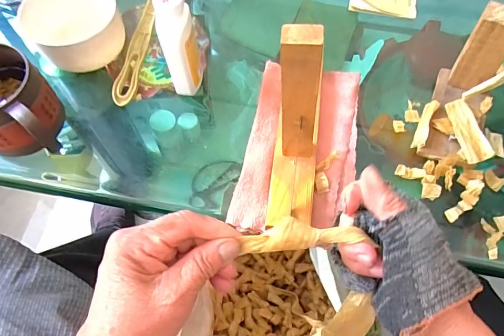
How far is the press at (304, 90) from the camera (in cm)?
34.3
